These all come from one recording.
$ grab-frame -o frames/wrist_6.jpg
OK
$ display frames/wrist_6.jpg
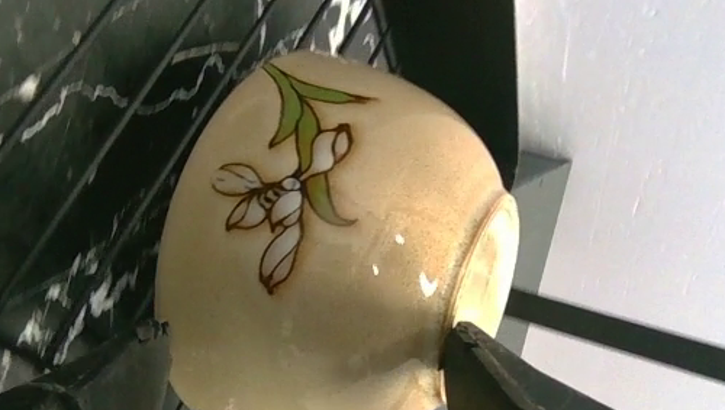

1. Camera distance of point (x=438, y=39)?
25.4 cm
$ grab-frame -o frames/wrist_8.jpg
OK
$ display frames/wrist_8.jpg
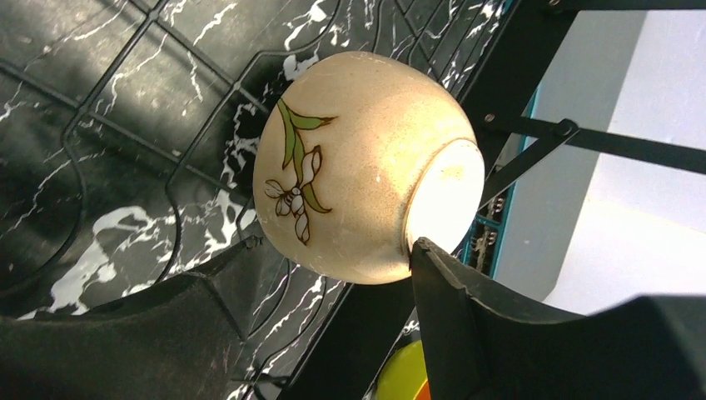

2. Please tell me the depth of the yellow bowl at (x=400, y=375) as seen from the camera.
34.1 cm
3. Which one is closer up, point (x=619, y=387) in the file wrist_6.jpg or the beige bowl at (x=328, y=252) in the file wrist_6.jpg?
the beige bowl at (x=328, y=252) in the file wrist_6.jpg
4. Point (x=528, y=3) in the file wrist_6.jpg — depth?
43.3 cm
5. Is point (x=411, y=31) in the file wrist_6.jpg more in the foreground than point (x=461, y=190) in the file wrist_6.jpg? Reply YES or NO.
NO
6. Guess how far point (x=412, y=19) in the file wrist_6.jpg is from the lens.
25.5 cm
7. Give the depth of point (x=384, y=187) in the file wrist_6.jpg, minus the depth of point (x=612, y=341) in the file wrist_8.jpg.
9.4 cm
